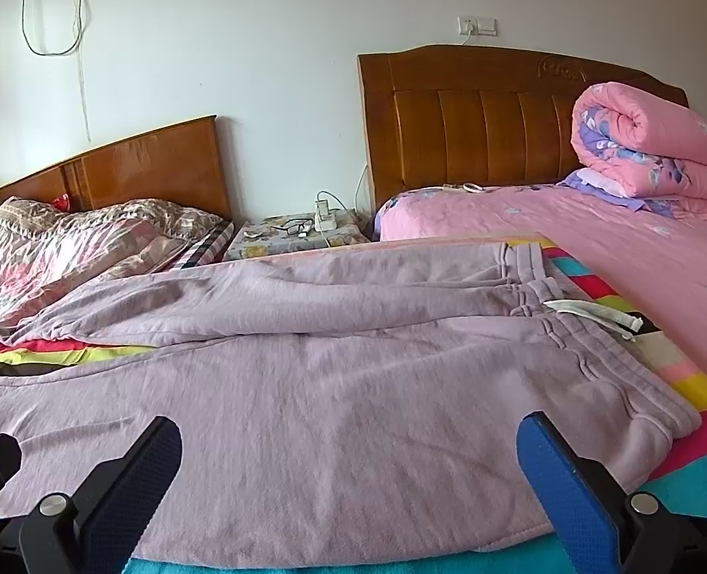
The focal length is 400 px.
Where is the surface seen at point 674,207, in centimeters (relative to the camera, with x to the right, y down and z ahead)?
(118.4, -31.4, 112.2)

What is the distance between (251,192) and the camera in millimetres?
1712

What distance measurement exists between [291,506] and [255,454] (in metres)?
0.058

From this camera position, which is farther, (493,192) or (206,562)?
(493,192)

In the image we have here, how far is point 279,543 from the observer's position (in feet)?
0.686

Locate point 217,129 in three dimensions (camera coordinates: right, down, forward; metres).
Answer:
(-0.588, -0.690, 1.585)

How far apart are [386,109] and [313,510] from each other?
151.7 cm

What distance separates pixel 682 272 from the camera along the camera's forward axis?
703 mm

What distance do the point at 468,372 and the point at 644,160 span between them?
1302 mm

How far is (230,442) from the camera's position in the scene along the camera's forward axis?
0.957 ft

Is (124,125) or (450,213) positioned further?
(124,125)

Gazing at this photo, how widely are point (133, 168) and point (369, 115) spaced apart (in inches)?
41.75

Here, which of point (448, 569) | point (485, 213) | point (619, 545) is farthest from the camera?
point (485, 213)

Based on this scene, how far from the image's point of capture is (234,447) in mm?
287

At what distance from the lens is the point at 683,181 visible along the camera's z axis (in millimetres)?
1074

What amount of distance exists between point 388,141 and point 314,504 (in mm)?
1492

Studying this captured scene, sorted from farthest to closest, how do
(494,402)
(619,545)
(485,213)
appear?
(485,213) > (494,402) > (619,545)

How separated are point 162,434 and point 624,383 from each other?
343 mm

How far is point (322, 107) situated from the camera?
1579 millimetres

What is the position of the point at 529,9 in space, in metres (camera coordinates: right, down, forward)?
(0.805, -1.293, 1.399)

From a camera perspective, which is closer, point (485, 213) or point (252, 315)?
point (252, 315)

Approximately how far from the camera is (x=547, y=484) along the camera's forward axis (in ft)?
0.283

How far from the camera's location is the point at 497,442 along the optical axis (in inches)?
10.38
